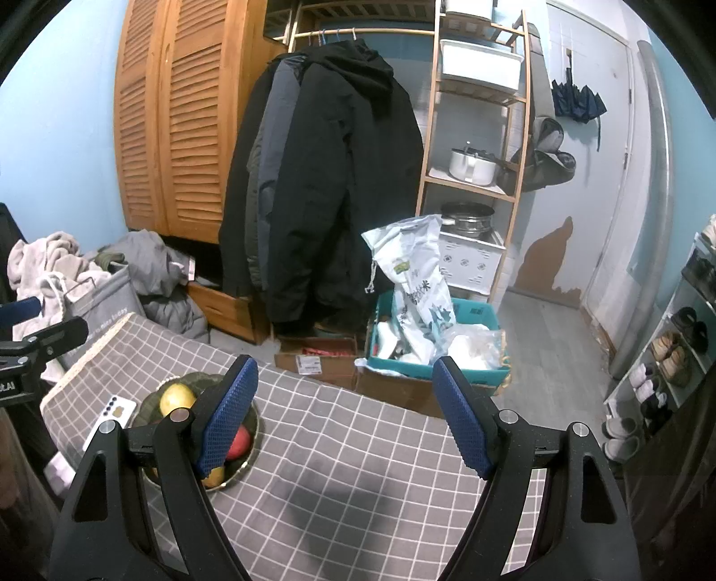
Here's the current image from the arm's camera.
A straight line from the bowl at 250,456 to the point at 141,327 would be forty-seven centimetres long.
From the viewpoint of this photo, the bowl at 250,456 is thirty-three centimetres away.
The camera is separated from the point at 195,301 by one hundred four centimetres.
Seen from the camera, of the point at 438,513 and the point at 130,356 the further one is the point at 130,356.
